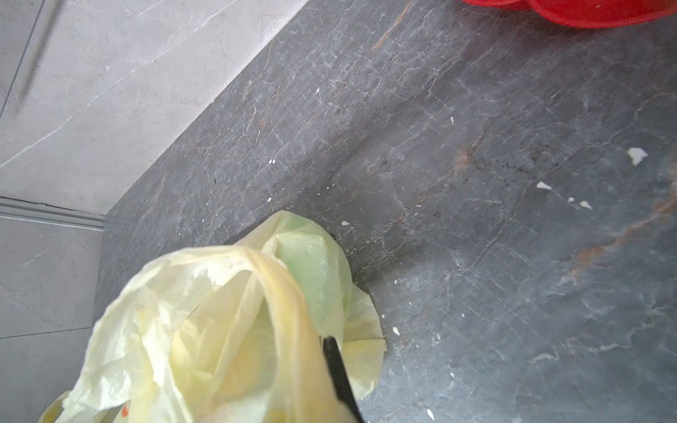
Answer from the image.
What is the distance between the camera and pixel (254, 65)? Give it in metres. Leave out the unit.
0.413
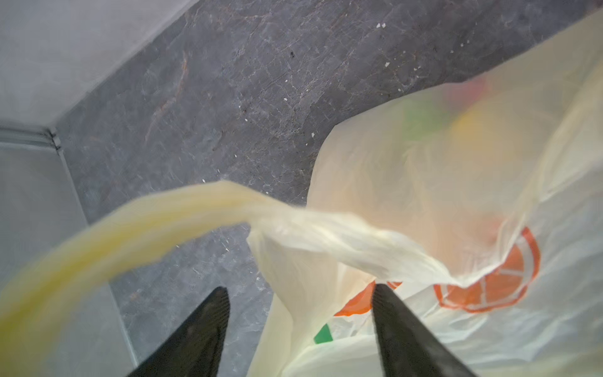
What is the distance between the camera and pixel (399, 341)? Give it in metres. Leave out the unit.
0.069
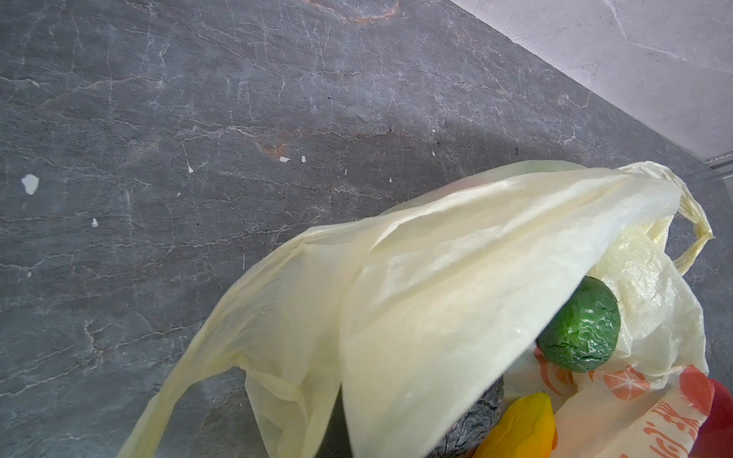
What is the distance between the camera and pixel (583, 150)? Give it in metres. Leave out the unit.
0.365
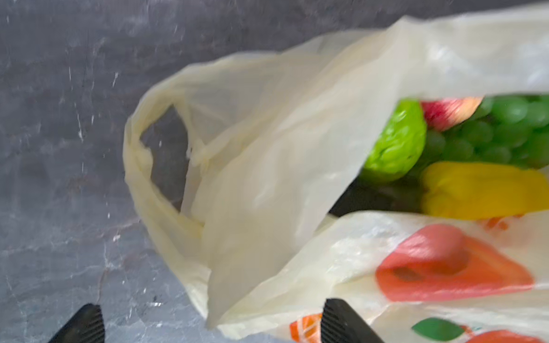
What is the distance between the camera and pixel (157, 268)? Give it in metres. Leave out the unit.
0.202
